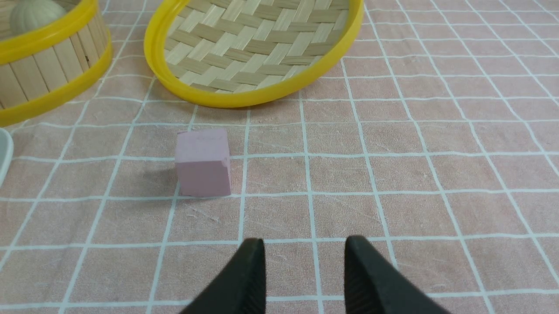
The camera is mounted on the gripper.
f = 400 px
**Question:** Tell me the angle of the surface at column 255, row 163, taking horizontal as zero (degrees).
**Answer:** 0

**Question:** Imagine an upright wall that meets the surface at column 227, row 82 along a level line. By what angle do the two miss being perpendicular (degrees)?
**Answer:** 9

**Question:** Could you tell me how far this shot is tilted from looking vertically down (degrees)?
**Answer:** 47

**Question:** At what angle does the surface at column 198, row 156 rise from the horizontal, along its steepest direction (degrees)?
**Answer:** 1

